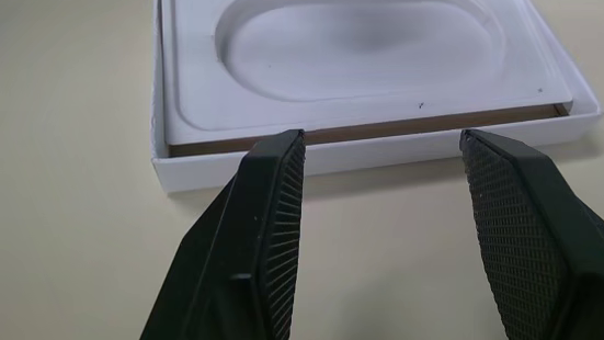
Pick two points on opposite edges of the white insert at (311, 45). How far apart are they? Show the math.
Real size ≈ 16.6 cm
Edge pixels: (163, 51), (542, 37)
Size in the image = √((542 − 163)² + (51 − 37)²) = 379 px
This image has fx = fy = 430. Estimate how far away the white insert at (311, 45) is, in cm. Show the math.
Depth = focal length × real size / size in the image = 430 × 16.6 / 379 = 18.8 cm
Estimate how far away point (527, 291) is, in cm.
6.7
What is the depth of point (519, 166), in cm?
7.3
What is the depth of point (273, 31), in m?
0.19
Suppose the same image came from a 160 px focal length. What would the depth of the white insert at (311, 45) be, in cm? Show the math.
Depth = focal length × real size / size in the image = 160 × 16.6 / 379 = 7.0 cm
